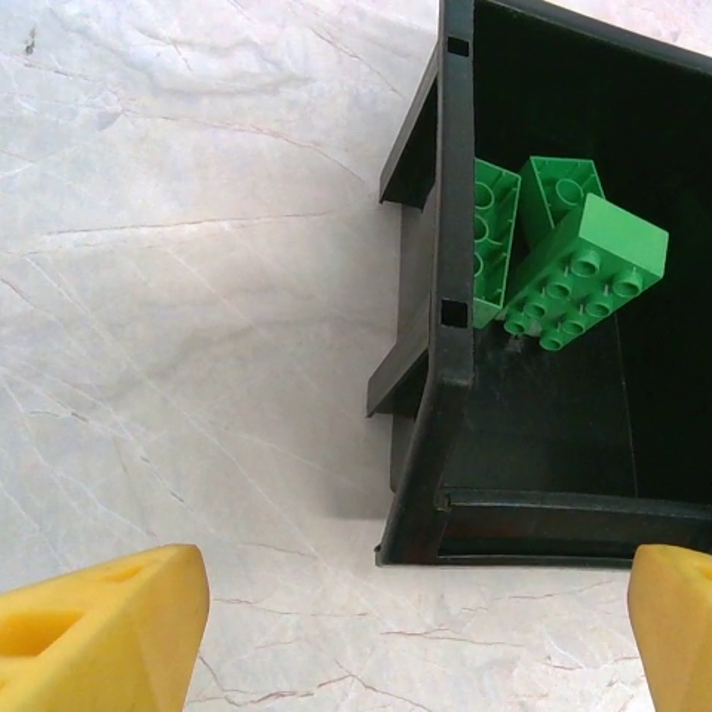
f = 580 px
Query: What left-right shift would put the TCP in line with the black bin at (438,370) (centimetres)?
Result: right 0.5 centimeters
Query: What's the along-axis gap between the gripper tips and the black bin at (438,370) (centimetres)?
Result: about 5.2 centimeters
